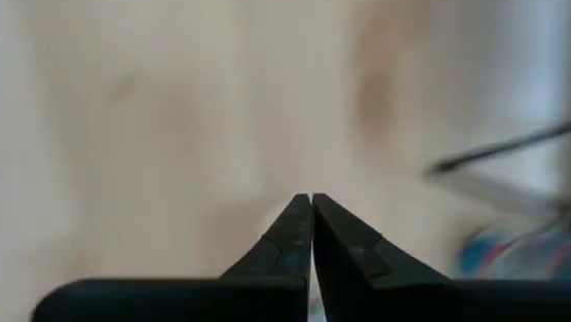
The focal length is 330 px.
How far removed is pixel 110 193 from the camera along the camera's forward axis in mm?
253

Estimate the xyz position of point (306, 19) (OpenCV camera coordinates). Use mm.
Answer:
(17, -116, 270)

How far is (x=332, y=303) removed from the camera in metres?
0.090

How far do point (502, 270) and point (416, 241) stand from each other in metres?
0.089

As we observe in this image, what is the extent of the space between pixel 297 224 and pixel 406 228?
0.302 m

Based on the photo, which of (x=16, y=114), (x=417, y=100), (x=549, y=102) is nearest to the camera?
(x=16, y=114)

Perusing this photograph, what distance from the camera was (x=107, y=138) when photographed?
0.244m

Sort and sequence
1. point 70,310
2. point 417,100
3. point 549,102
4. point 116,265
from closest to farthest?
point 70,310 < point 116,265 < point 417,100 < point 549,102

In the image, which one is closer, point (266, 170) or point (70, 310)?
point (70, 310)

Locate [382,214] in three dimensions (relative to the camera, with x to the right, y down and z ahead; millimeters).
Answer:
(97, 53, 337)

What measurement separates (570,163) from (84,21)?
1.724 ft

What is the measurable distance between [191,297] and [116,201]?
0.826ft

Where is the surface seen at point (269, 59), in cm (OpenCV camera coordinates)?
(-1.3, -8.2, 26.8)

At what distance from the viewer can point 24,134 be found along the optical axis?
227mm

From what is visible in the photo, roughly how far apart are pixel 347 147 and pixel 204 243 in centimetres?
15.2

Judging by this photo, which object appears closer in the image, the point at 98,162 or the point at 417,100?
the point at 98,162

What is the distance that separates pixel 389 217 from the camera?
13.39 inches

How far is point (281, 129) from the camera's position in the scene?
28.4 cm

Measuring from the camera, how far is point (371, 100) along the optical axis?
0.305 m

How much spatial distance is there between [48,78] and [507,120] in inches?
16.85

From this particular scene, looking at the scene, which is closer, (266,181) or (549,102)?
(266,181)

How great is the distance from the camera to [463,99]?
337mm

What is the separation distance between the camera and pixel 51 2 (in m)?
0.215
